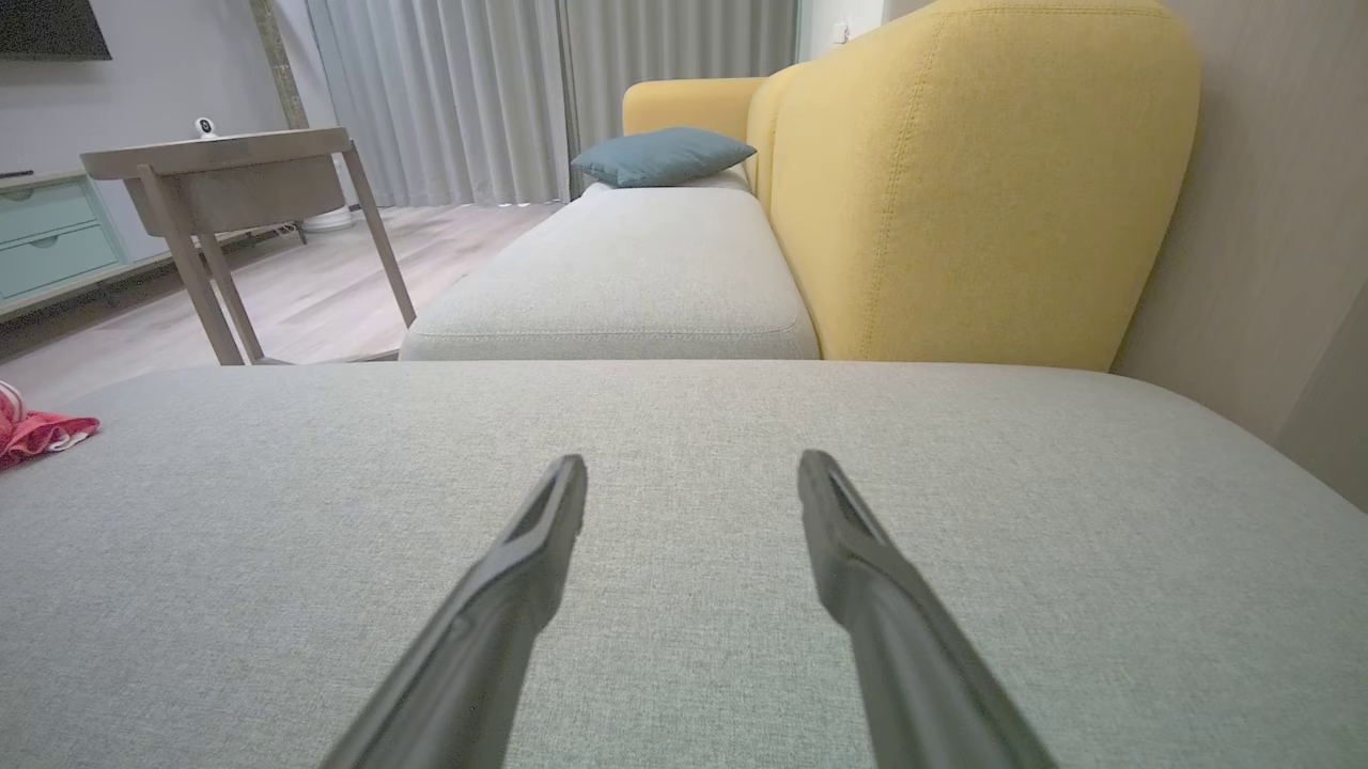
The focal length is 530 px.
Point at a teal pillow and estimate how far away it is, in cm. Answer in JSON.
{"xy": [671, 156], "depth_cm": 164.0}
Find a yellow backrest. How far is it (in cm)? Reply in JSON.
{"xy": [985, 129], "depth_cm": 47.1}
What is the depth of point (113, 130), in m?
2.13
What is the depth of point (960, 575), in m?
0.25
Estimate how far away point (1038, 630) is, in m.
0.23
